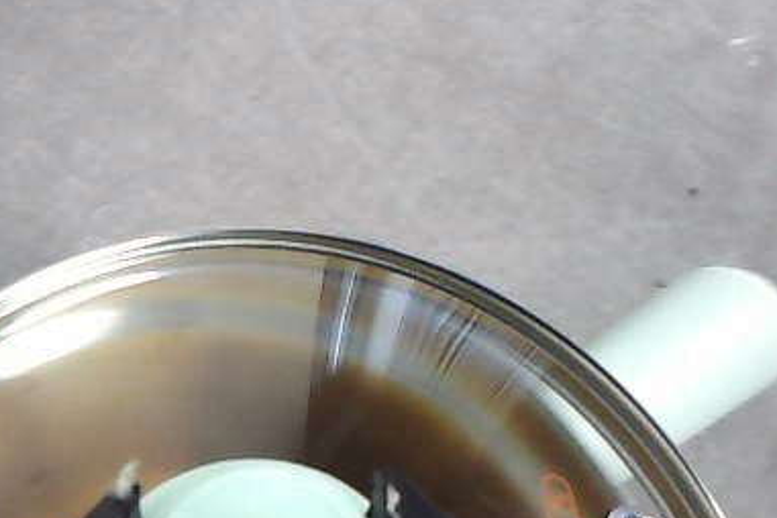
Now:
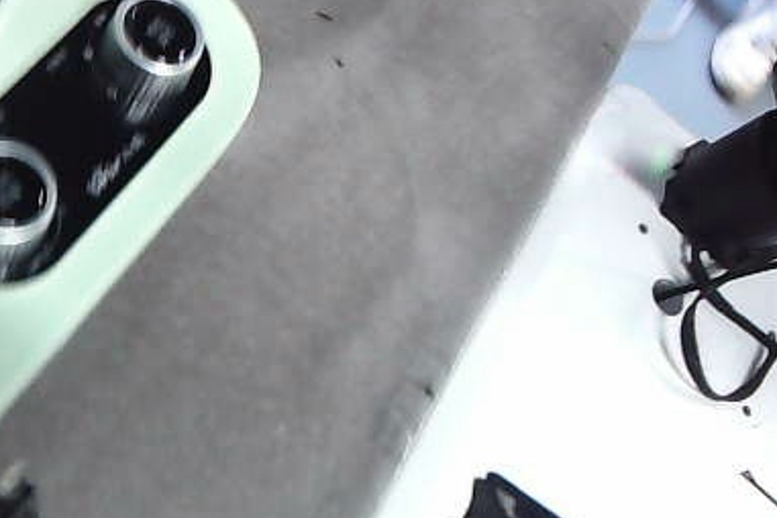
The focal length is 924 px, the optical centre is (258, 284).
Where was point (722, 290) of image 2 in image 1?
out of view
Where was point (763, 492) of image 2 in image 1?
out of view
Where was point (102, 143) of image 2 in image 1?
out of view
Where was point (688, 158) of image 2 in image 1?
out of view
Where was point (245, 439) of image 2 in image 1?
out of view
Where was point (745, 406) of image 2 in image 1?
out of view
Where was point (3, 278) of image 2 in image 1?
out of view
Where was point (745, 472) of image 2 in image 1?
out of view
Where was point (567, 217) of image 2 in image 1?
out of view
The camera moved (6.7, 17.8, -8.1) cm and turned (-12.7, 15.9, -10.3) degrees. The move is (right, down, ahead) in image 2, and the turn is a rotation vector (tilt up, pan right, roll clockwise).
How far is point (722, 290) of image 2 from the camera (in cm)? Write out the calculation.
Same point in image 1: out of view, so can't triangulate
Depth by eye ≈ 48.8 cm
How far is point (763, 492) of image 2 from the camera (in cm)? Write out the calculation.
Same point in image 1: out of view, so can't triangulate
Depth by eye ≈ 45.6 cm
